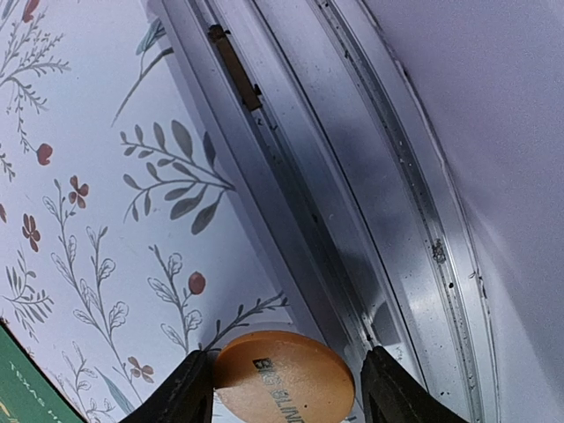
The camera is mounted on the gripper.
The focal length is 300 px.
How far away from the fingertips is the orange BIG BLIND button in inches? Leave out the unit.
=> 0.5
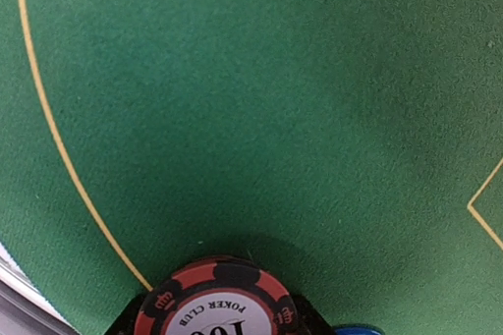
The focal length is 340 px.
How far away from the fingertips is the chip at <222, 318> in inches? Leave out the unit.
=> 1.1
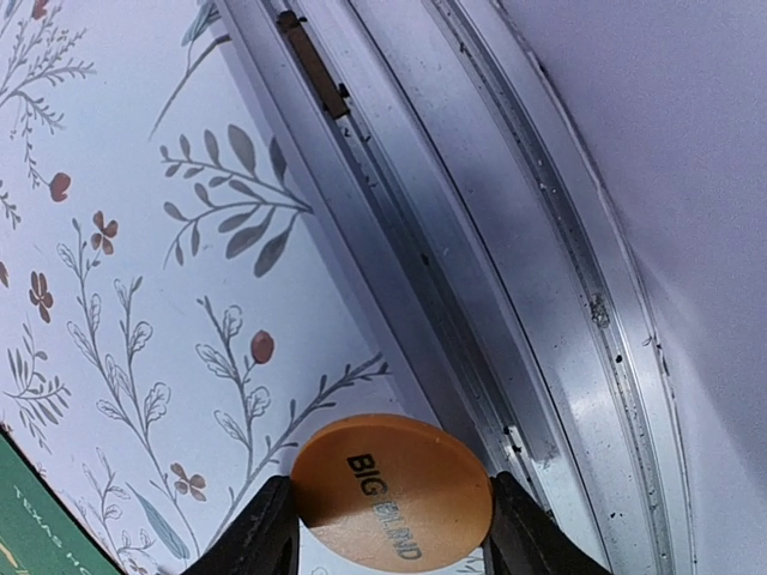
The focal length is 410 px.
How far away from the fingertips is the orange BIG BLIND button in inches? Leave out the unit.
=> 0.5
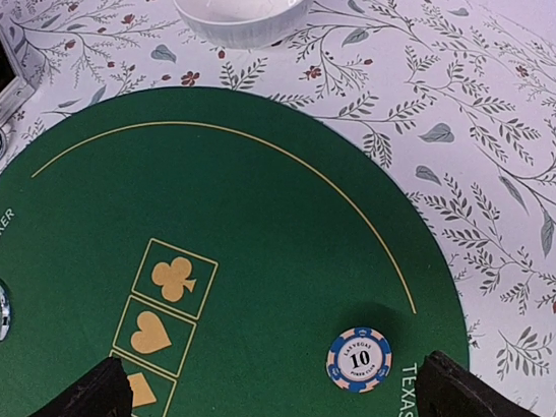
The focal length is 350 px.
How far away from the fingertips is the bowl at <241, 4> in inches? Leave out the unit.
=> 11.6
